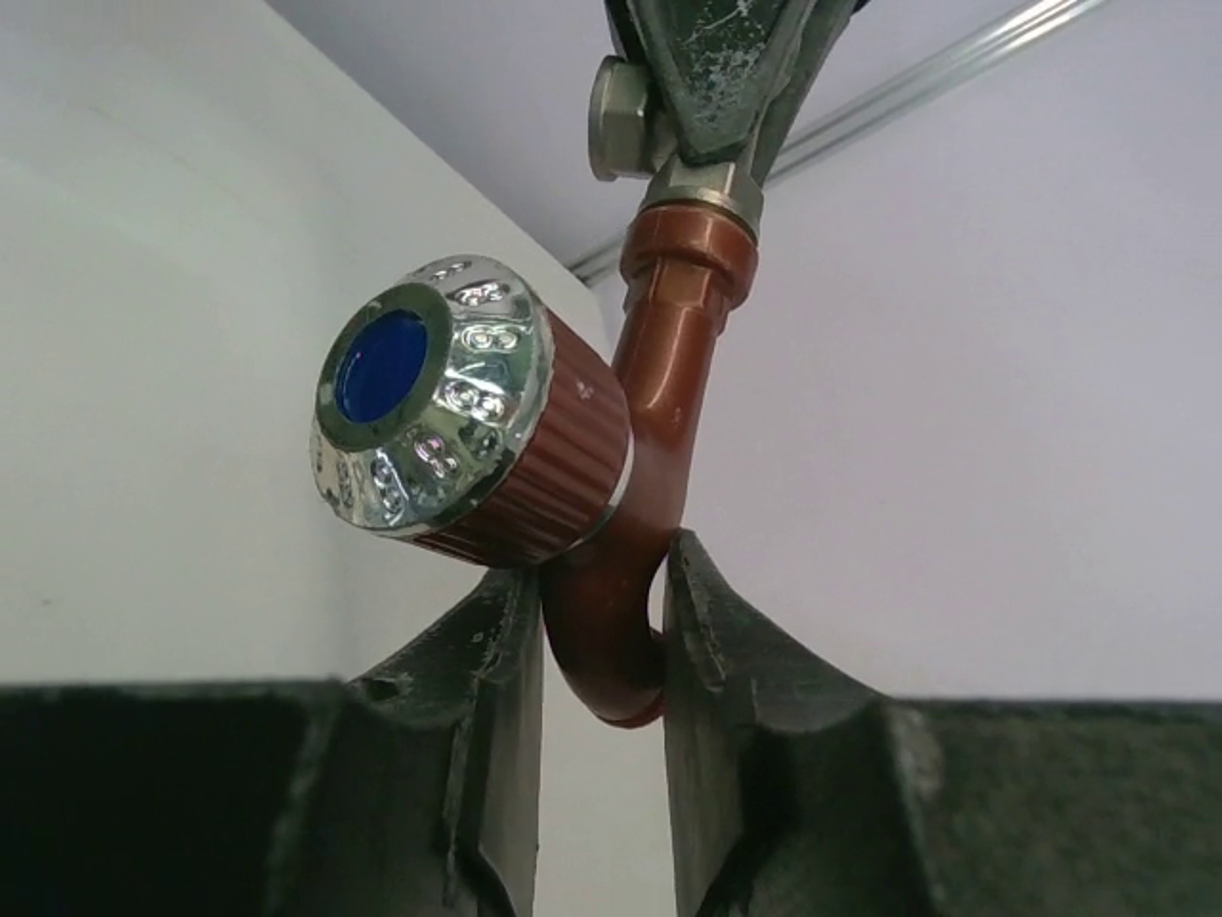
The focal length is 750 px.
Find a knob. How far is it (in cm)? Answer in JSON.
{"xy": [472, 434], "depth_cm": 9.6}
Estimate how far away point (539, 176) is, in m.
0.877
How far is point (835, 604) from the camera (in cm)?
74.6
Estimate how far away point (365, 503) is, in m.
0.099
